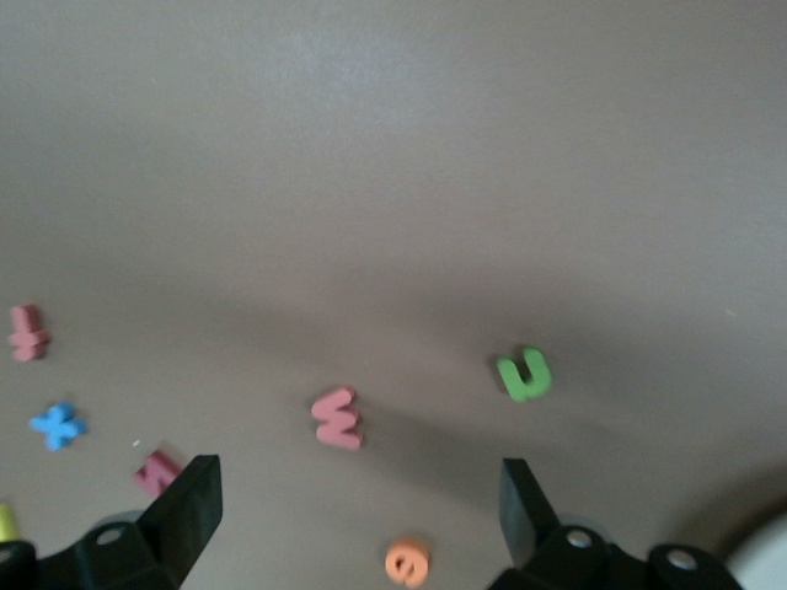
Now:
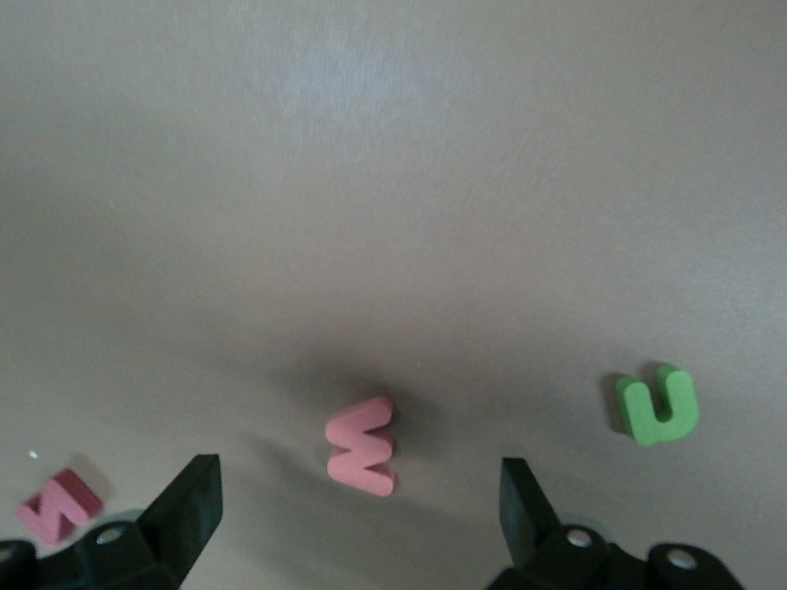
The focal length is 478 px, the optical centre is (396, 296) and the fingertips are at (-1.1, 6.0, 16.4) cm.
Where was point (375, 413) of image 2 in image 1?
[341, 396]
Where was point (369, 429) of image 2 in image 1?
[339, 407]
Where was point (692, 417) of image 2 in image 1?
[547, 380]
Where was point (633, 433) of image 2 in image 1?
[509, 393]
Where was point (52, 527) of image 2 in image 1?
[154, 488]
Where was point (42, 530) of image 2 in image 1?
[148, 490]
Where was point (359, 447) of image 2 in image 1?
[334, 419]
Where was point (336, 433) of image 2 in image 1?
[318, 411]
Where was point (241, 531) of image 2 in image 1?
[269, 481]
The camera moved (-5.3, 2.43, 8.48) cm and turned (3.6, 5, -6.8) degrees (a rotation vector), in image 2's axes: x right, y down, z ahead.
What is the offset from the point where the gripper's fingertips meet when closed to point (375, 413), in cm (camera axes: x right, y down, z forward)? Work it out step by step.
Same point in image 1: (341, 396)
Lens distortion: small
With the camera's turn undone = (341, 396) rotated by (-3.6, -5, 6.8) degrees = (283, 420)
Parallax in x = 283 - 375 = -92 px
Pixels from centre = 283 - 396 = -113 px
Depth = (focal length * move right - pixels from centre * move ahead) / parallax = (478 * (-5.3) - (-113) * 8.48) / (-92) = (-2533.4 - (-958.24)) / (-92) = -1575.16 / (-92) = 17.1 cm
Right of the camera = (x - centre x) * depth / focal length = (375 - 396) * 17.1 / 478 = -0.8 cm
Down from the camera = (y - centre y) * depth / focal length = (413 - 296) * 17.1 / 478 = 4.2 cm
Offset = (right, down, depth) - fingertips = (-0.8, 4.2, 17.1) - (-1.1, 6.0, 16.4) = (0.3, -1.8, 0.7) cm
Would the fingertips close on that exact spot? maybe
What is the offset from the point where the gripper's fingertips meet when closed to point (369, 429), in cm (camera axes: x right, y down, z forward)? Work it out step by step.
Same point in image 1: (339, 407)
Lens distortion: small
With the camera's turn undone = (339, 407) rotated by (-3.6, -5, 6.8) degrees = (280, 431)
Parallax in x = 280 - 369 = -89 px
Pixels from centre = 280 - 396 = -116 px
Depth = (focal length * move right - pixels from centre * move ahead) / parallax = (478 * (-5.3) - (-116) * 8.48) / (-89) = (-2533.4 - (-983.68)) / (-89) = -1549.72 / (-89) = 17.4 cm
Right of the camera = (x - centre x) * depth / focal length = (369 - 396) * 17.4 / 478 = -1.0 cm
Down from the camera = (y - centre y) * depth / focal length = (429 - 296) * 17.4 / 478 = 4.8 cm
Offset = (right, down, depth) - fingertips = (-1.0, 4.8, 17.4) - (-1.1, 6.0, 16.4) = (0.1, -1.2, 1.0) cm
Would the fingertips close on that exact spot? maybe
